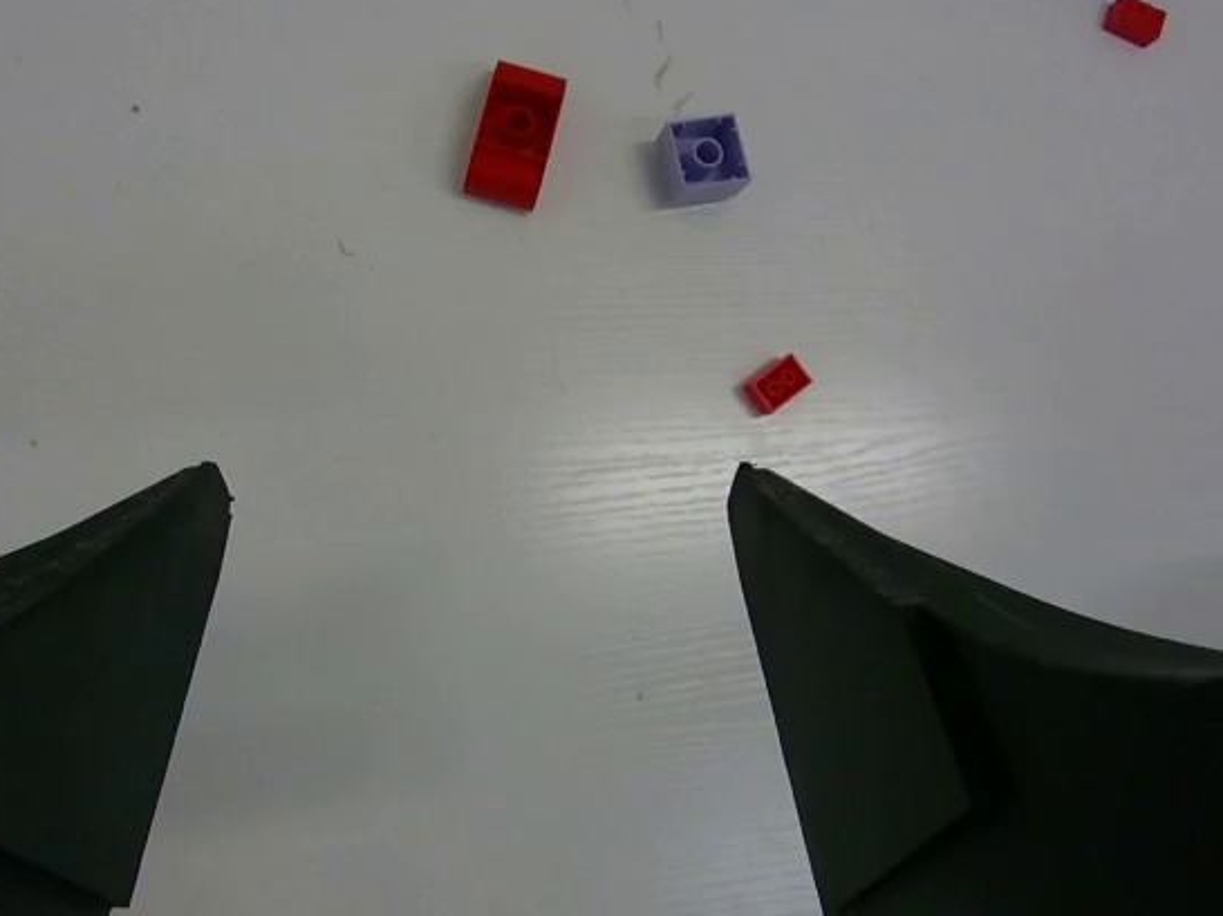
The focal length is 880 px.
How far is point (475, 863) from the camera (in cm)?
33.4
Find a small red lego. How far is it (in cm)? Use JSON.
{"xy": [514, 137], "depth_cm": 36.9}
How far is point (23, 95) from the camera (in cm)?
36.8
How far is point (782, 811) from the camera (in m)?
0.350
